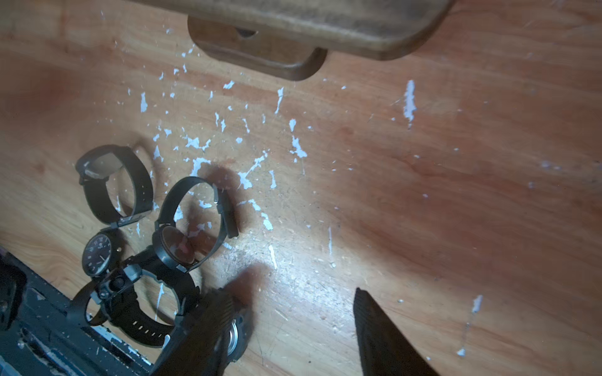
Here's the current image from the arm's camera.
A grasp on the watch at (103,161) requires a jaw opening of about 2.5 inches.
